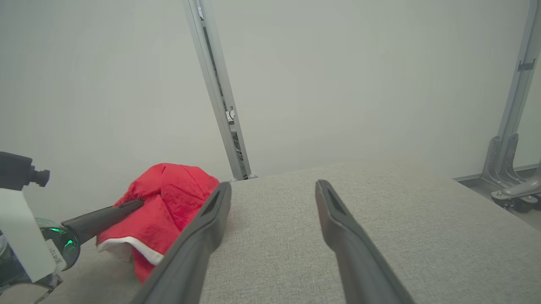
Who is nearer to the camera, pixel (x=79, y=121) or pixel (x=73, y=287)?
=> pixel (x=73, y=287)
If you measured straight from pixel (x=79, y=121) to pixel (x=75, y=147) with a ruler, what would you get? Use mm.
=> about 103 mm
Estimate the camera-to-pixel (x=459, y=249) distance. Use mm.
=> about 228 mm
